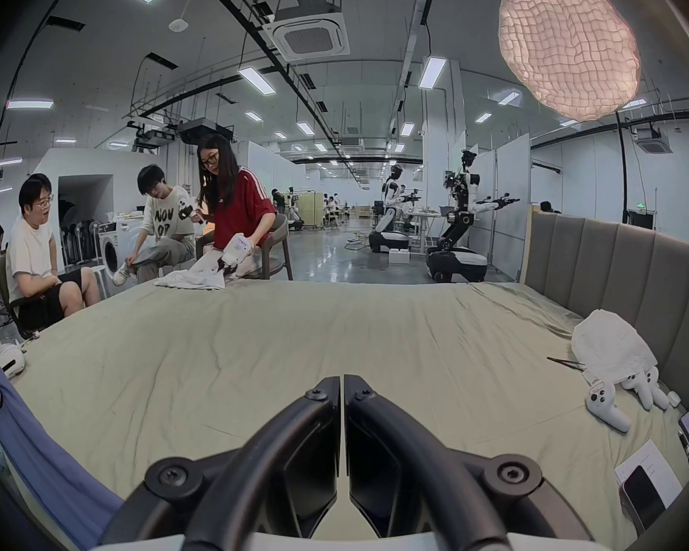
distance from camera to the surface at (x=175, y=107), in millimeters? 4643 mm
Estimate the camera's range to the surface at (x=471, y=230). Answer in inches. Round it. 149 in
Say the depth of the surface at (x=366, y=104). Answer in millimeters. 6004 mm
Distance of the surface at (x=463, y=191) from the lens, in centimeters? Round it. 226 cm
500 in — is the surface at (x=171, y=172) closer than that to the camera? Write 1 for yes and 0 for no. 1
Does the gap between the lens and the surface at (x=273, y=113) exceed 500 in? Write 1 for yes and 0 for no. 0
